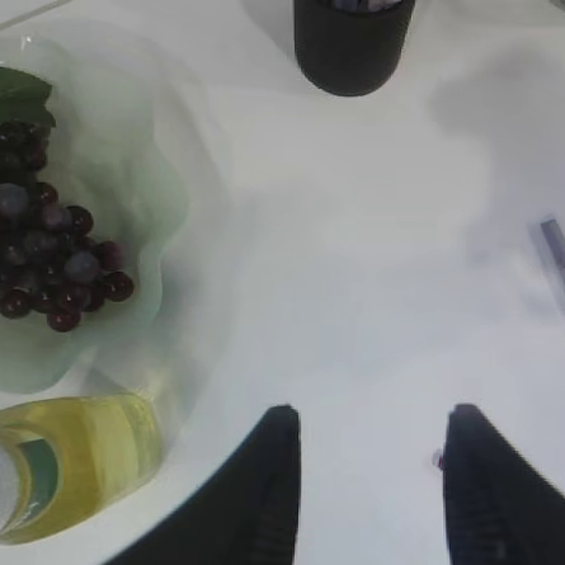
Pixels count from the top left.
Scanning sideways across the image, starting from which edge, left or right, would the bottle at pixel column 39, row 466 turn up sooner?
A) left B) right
A

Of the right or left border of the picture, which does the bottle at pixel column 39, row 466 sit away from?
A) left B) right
B

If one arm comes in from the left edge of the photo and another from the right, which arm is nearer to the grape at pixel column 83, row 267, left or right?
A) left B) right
A

